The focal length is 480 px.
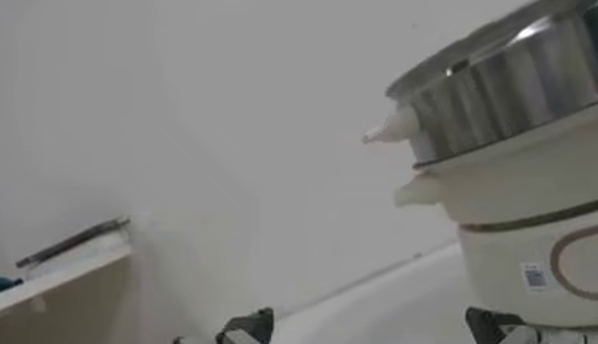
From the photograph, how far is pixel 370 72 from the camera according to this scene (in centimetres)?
73.3

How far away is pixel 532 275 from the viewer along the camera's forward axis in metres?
0.329

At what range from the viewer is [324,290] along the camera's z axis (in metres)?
0.765

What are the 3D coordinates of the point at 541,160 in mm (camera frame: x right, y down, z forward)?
(159, -8, 302)

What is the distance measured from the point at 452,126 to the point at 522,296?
0.457 ft

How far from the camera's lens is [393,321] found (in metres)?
0.533

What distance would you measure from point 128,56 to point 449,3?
1.633ft

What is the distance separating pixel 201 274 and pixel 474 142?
0.570m

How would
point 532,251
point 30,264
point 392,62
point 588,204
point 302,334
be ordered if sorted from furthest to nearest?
point 30,264
point 392,62
point 302,334
point 532,251
point 588,204

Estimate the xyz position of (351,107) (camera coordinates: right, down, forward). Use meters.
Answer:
(0.081, -0.098, 0.740)

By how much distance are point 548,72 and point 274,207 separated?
0.531 meters

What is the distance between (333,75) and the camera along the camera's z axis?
2.432ft

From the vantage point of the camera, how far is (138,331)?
0.816 m

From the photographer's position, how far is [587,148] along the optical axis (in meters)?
0.285

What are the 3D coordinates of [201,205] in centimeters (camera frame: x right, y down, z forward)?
(-15.3, 5.5, 78.6)

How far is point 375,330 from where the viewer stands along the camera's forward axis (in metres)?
0.533

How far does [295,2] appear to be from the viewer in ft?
2.441

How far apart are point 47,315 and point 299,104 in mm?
553

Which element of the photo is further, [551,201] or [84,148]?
[84,148]

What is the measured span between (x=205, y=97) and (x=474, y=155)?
1.722 feet

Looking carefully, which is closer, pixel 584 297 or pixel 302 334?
pixel 584 297

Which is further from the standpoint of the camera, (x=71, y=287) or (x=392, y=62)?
(x=71, y=287)

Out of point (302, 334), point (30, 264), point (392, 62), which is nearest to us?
point (302, 334)
